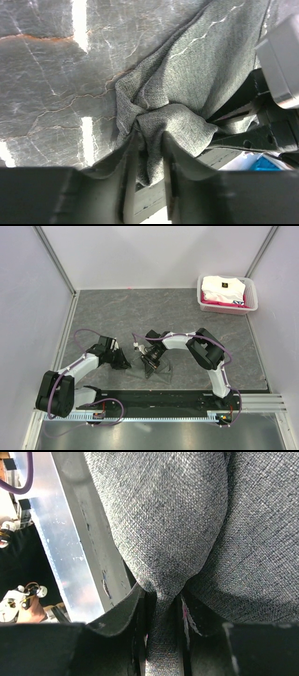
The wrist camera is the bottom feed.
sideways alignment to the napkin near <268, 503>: right 4 centimetres
